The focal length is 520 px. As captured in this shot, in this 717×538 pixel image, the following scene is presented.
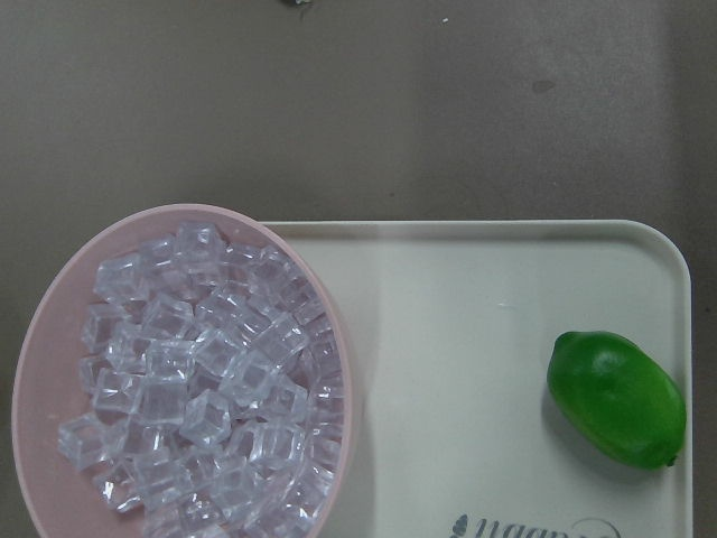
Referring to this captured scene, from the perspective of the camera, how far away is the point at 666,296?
0.910 ft

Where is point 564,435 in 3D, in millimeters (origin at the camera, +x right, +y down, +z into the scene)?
(112, 93, 285)

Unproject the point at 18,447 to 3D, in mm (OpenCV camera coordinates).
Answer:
(-188, 99, 284)

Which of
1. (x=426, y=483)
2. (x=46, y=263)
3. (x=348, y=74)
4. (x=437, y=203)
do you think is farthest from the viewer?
(x=46, y=263)

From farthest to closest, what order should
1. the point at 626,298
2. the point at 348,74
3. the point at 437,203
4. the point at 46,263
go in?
the point at 46,263 → the point at 348,74 → the point at 437,203 → the point at 626,298

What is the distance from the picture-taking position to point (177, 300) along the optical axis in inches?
12.30

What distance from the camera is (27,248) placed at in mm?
443

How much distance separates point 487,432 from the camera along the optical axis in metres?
0.298

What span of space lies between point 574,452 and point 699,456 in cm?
6.0

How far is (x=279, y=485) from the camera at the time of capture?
0.274 metres

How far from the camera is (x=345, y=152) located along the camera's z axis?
35.7 cm

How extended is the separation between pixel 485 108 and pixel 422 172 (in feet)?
0.183

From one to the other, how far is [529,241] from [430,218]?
0.204 ft

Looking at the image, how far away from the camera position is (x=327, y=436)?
11.10 inches

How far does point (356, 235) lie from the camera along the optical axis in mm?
343

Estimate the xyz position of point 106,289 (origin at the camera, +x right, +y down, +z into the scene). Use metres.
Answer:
(-0.147, 0.013, 0.301)

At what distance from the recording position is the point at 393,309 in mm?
327

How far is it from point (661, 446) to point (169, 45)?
17.21 inches

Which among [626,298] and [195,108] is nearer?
[626,298]

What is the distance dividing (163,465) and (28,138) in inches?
13.27

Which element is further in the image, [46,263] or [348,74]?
[46,263]

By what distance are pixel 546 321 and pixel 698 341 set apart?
0.251 ft

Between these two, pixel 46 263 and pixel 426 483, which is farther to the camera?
pixel 46 263
